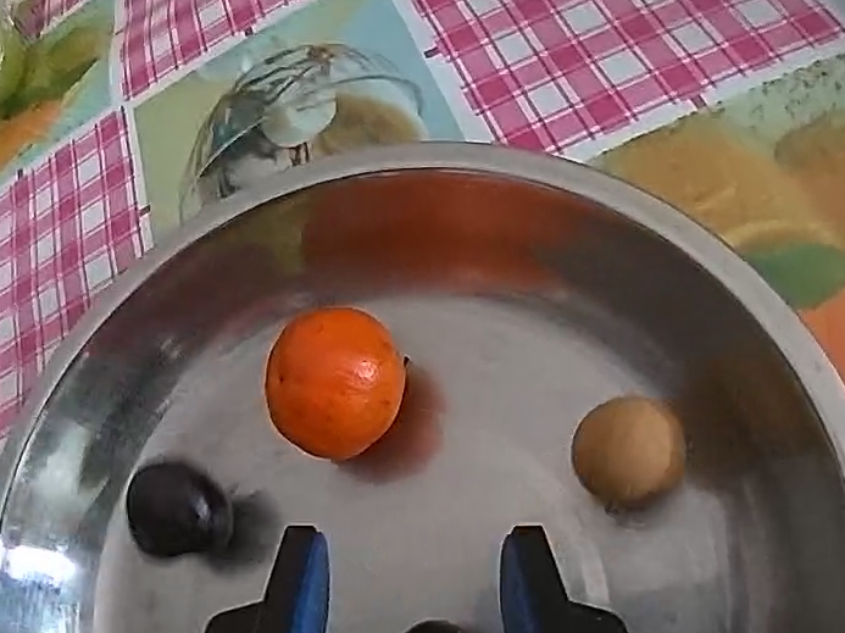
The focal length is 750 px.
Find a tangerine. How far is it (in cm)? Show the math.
Position in the image: (333, 381)
Endpoints: (335, 306), (335, 460)
Apparent size = 460 - 306 = 154 px
Physical size ~ 3.7 cm
Depth = focal length * physical size / apparent size = 750 * 3.7 / 154 = 18.0 cm
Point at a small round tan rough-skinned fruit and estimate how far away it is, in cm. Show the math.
Position in the image: (631, 453)
Endpoints: (581, 482), (678, 418)
Apparent size = sqrt((678 - 581)**2 + (482 - 418)**2) = 116 px
Physical size ~ 2.6 cm
Depth = focal length * physical size / apparent size = 750 * 2.6 / 116 = 16.8 cm
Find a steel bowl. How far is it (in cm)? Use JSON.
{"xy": [535, 287], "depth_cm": 18.8}
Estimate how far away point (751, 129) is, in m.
0.191
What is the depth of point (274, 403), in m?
0.180
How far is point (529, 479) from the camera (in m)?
0.179
